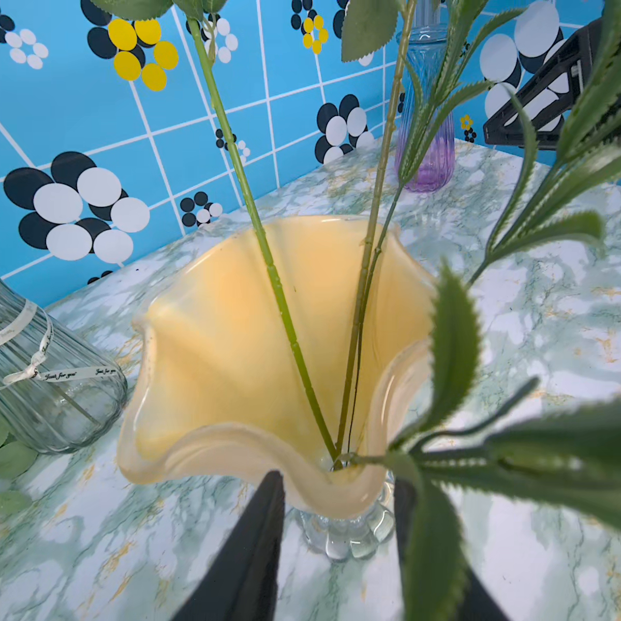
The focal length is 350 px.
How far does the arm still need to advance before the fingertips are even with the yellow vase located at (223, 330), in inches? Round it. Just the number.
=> 4
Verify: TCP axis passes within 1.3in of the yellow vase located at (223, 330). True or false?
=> False.
